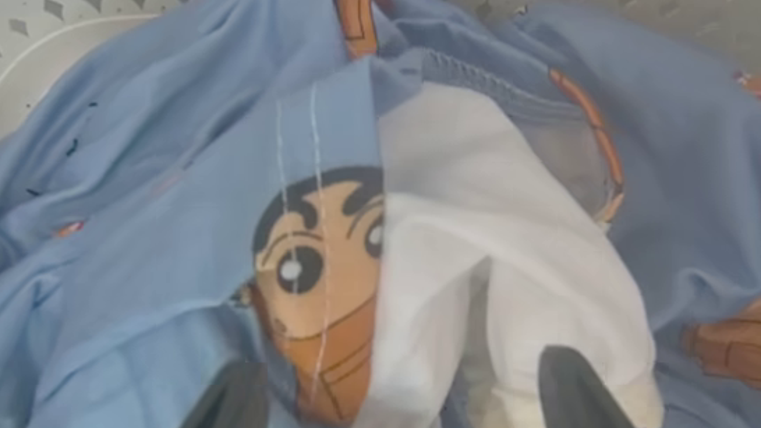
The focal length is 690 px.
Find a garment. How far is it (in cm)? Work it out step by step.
Position in the image: (501, 257)
Edge pixels: (382, 271), (639, 296)
Size in pixels = sqrt((639 - 382)**2 + (296 - 271)**2) = 258 px
True size ~ 4.3 cm
Depth = focal length * true size / size in pixels = 690 * 4.3 / 258 = 11.5 cm
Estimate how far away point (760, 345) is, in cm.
15.9
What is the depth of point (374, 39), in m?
0.140
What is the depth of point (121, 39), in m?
0.163
